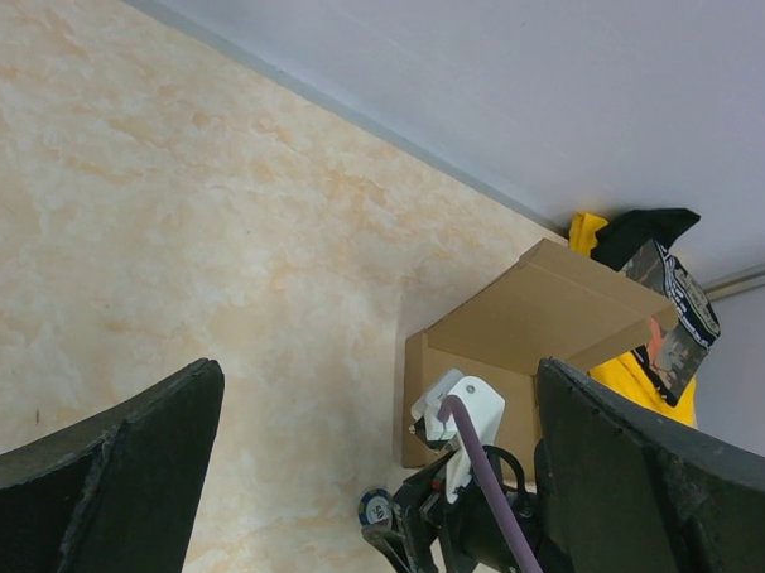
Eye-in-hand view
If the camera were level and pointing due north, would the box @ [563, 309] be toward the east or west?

east

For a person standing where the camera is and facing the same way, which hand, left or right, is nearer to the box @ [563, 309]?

right

